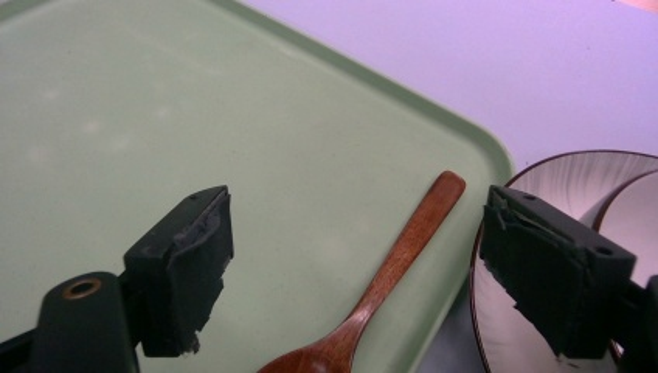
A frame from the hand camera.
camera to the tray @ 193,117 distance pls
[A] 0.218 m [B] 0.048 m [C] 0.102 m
A
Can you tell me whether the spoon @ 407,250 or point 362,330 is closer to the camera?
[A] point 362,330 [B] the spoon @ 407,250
A
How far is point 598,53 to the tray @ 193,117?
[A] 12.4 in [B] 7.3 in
A
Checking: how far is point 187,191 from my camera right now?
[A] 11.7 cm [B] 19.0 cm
B
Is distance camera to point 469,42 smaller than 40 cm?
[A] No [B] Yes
B
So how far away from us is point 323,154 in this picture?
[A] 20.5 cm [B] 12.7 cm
A
